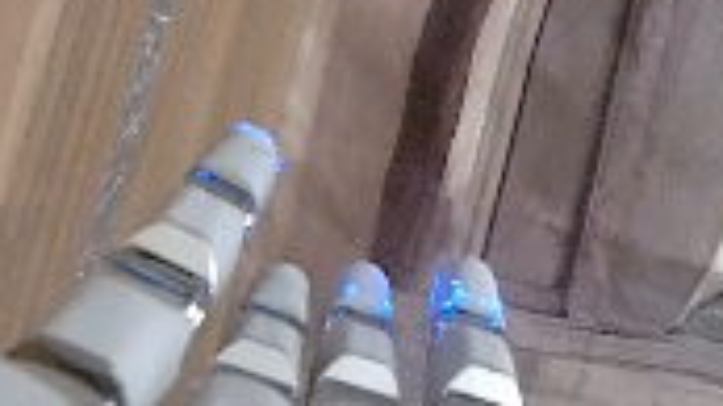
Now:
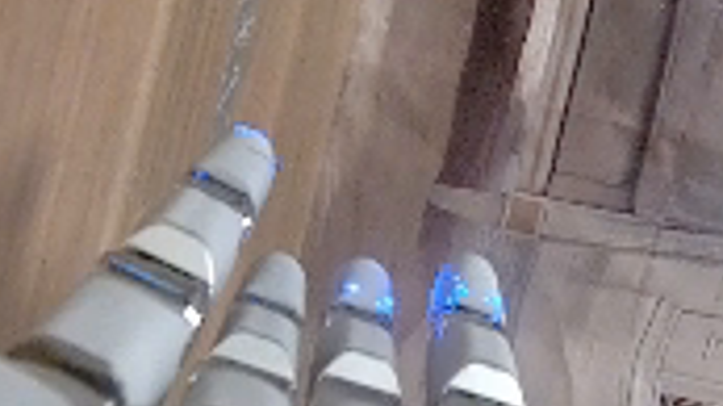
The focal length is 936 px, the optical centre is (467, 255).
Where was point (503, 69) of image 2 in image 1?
[431, 165]
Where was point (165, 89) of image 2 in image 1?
[23, 193]
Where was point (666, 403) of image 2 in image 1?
out of view
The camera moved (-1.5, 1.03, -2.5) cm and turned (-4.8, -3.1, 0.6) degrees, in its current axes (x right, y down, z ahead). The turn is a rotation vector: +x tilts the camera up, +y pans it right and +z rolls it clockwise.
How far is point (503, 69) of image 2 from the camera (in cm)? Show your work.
In image 1: (431, 165)
Lens distortion: small, but non-square pixels can throw off triangulation
Estimated depth ≈ 56.6 cm
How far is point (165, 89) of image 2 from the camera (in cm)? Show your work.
In image 1: (23, 193)
Lens distortion: small, but non-square pixels can throw off triangulation
Estimated depth ≈ 27.5 cm
